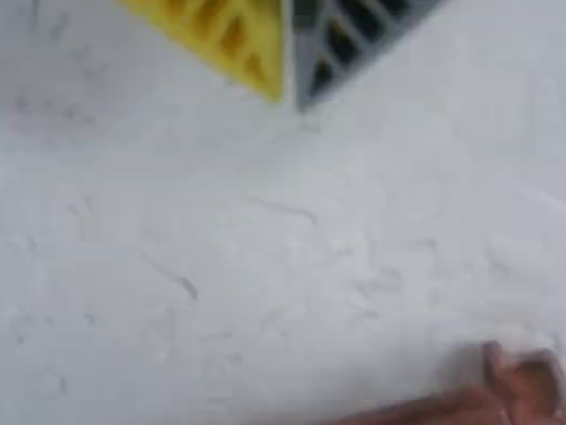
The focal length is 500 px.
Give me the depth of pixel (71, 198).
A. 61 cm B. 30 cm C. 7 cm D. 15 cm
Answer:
D
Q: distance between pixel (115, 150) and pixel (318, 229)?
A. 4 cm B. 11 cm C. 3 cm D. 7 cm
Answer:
D
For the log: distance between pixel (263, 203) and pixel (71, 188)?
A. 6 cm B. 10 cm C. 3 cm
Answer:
A
